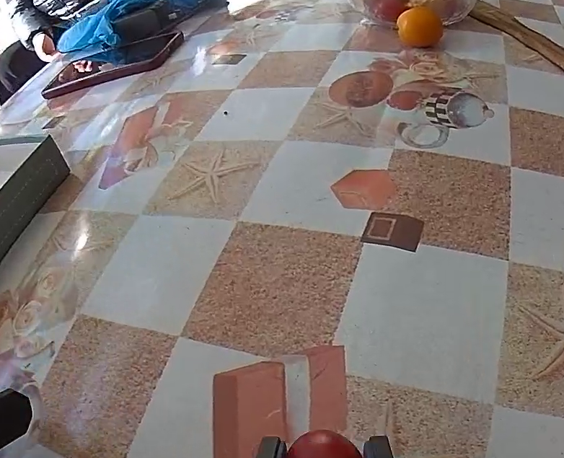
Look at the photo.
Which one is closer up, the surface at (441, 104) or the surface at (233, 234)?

The surface at (233, 234)

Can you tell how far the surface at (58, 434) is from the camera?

159 millimeters

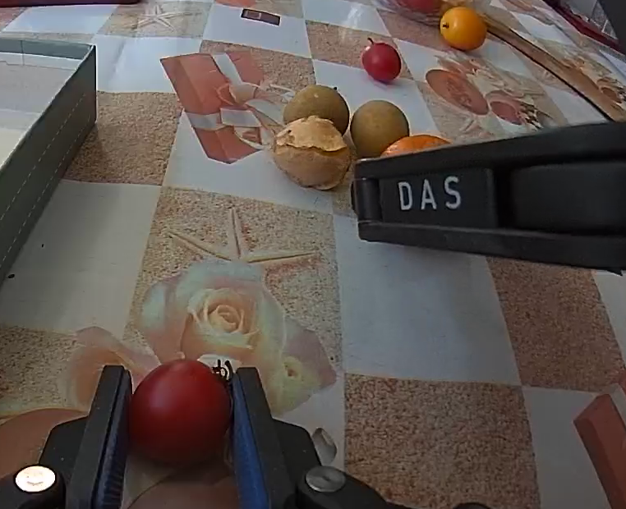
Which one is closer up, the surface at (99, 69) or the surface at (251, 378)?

The surface at (251, 378)

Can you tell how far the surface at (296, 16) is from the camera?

320 millimeters

